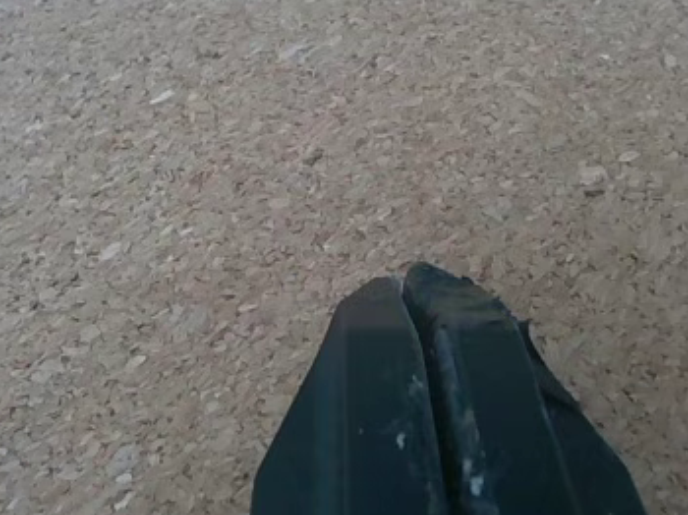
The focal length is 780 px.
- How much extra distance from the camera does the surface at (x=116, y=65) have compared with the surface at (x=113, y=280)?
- 32 millimeters.
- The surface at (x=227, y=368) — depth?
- 108 millimeters.
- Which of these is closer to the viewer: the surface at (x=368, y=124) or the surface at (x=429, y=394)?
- The surface at (x=429, y=394).
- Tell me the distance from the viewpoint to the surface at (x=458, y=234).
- 117 millimeters.
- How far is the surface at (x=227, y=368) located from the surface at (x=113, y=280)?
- 26 millimeters.
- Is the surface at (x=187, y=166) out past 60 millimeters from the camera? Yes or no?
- Yes.
